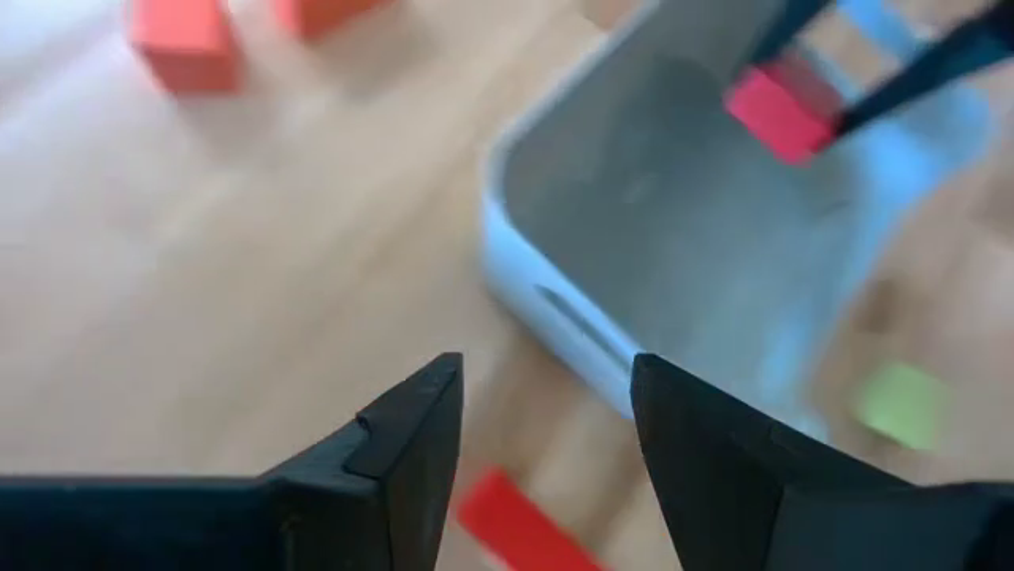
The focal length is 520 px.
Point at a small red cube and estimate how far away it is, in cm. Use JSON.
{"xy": [783, 100], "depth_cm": 16.8}
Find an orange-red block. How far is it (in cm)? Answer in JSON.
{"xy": [181, 29], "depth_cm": 20.2}
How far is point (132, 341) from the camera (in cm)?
20.2
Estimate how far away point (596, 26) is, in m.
0.282
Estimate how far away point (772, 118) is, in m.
0.173
